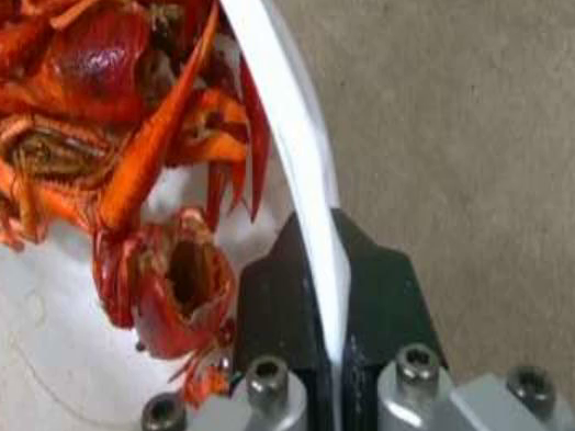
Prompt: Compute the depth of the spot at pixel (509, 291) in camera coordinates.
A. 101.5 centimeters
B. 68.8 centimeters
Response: B.

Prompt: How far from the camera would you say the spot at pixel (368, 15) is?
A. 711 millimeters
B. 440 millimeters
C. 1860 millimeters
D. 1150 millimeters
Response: A.

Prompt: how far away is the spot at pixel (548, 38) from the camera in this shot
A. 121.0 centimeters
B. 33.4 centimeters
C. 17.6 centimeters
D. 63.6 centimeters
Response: D.

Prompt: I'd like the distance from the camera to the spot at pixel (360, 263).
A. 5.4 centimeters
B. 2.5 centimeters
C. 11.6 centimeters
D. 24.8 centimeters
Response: C.

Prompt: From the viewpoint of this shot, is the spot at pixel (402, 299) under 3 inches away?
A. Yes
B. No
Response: B.

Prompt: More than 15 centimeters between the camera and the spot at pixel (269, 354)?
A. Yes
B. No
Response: B.

